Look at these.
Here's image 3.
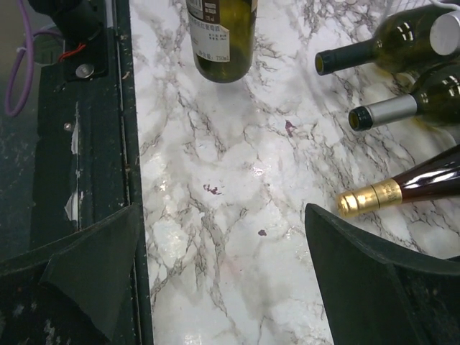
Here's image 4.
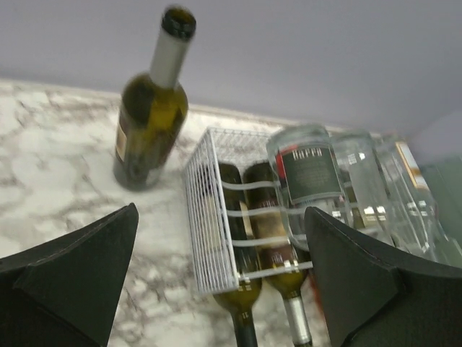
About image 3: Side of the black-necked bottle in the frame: right.
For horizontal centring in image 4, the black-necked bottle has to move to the right.
